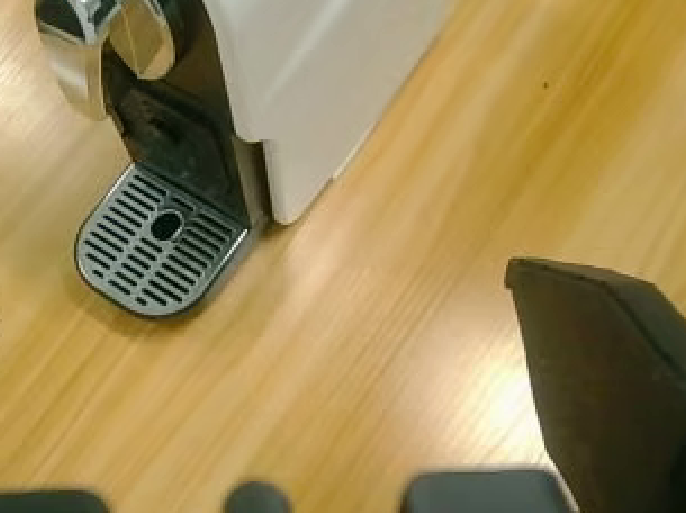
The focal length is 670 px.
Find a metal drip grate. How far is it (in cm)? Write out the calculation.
Pixel: (156, 246)
Edges: (121, 306), (188, 194)
Span in pixels = √((188 - 121)² + (306 - 194)²) = 131 px
Physical span ≈ 7.4 cm
Distance = focal length · physical span / span in pixels = 670 · 7.4 / 131 = 37.8 cm
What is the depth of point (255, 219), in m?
0.361
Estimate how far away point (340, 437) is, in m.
0.352
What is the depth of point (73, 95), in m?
0.256
